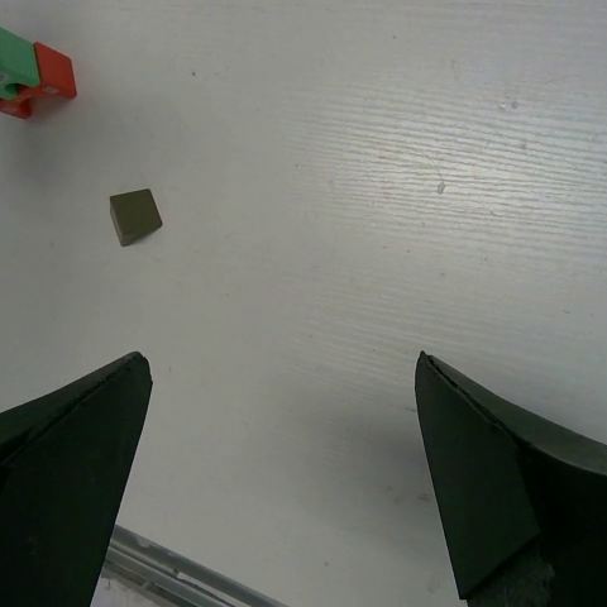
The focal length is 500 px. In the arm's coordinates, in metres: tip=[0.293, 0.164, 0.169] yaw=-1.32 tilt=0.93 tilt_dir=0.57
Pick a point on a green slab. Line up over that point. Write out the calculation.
Green slab: at (14, 53)
Going straight down, the gripper lands at: (392, 334)
Error right in the picture ≈ -0.245 m
Error up in the picture ≈ 0.181 m
Picture right, in the arm's axes = (cos(yaw), sin(yaw)) = (cos(-1.32), sin(-1.32)) = (0.248, -0.969)
Picture up, in the arm's axes = (-sin(yaw), cos(yaw)) = (0.969, 0.248)
Move = error right × picture right + error up × picture up = -0.245 × (0.248, -0.969) + 0.181 × (0.969, 0.248) = (0.115, 0.282) m
Target = tip + move = (0.293, 0.164) + (0.115, 0.282) = (0.408, 0.446) m
Distance to move = √(0.115² + 0.282²) = 0.305 m
Lined up to begin with (within 0.02 m)? 0.305 ≥ 0.02, so no
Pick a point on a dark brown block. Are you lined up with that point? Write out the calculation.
Dark brown block: at (134, 214)
Going straight down, the gripper lands at: (392, 334)
Error right in the picture ≈ -0.178 m
Error up in the picture ≈ 0.078 m
Picture right, in the arm's axes = (cos(yaw), sin(yaw)) = (cos(-1.32), sin(-1.32)) = (0.248, -0.969)
Picture up, in the arm's axes = (-sin(yaw), cos(yaw)) = (0.969, 0.248)
Move = error right × picture right + error up × picture up = -0.178 × (0.248, -0.969) + 0.078 × (0.969, 0.248) = (0.031, 0.192) m
Target = tip + move = (0.293, 0.164) + (0.031, 0.192) = (0.324, 0.356) m
Distance to move = √(0.031² + 0.192²) = 0.194 m
Lined up (within 0.02 m)? 0.194 ≥ 0.02, so no
